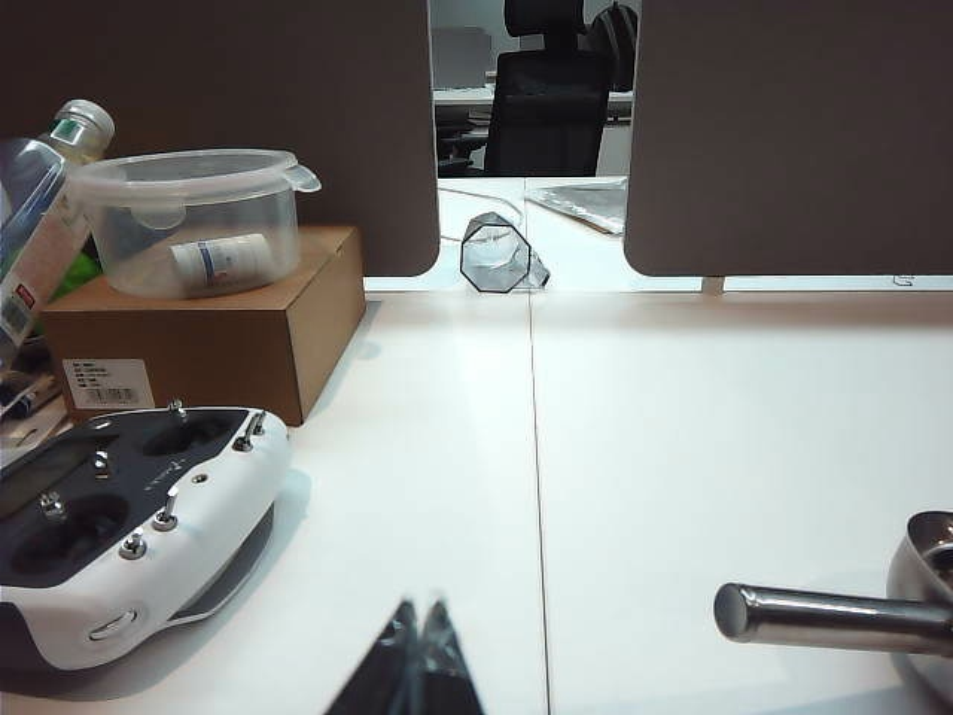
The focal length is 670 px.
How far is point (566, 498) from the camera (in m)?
0.417
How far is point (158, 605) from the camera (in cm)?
29.2
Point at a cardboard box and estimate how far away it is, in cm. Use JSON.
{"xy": [210, 319], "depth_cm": 46.8}
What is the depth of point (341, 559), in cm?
37.1
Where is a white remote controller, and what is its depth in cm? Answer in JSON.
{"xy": [127, 514], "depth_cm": 32.0}
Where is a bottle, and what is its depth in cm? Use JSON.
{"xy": [37, 195], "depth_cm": 44.9}
